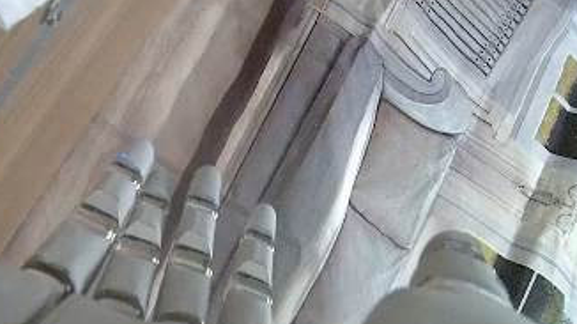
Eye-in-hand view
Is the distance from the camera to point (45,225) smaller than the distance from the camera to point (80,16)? no
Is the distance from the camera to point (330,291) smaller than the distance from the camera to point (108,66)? no
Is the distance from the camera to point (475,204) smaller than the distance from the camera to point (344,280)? no
